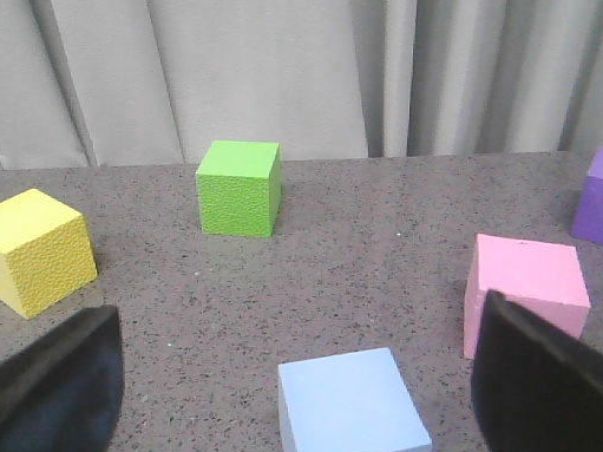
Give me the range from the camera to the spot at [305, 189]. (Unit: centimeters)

56.2 cm

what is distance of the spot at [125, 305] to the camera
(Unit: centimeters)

42.9 cm

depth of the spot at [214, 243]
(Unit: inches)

19.3 in

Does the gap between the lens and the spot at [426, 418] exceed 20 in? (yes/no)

no

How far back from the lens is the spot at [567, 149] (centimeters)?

67.6 cm

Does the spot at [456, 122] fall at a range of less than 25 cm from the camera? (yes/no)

no

